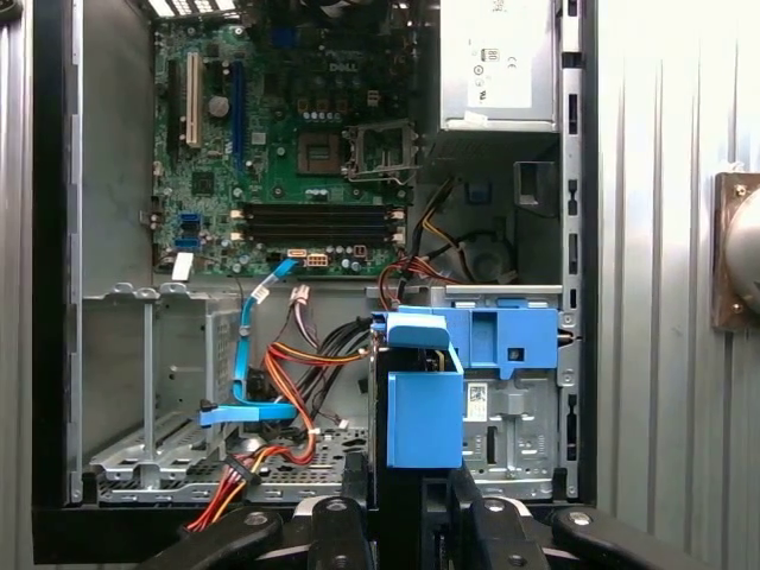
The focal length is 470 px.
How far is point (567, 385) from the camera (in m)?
0.31
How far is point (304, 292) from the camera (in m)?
0.45
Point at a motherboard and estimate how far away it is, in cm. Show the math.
Position in the image: (286, 145)
Opposite edges: (156, 145), (414, 154)
Apparent size = sqrt((414 - 156)**2 + (154 - 145)**2) = 258 px
True size ~ 24.7 cm
Distance from the camera = focal length * true size / apparent size = 470 * 24.7 / 258 = 45.0 cm
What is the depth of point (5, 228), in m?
0.46
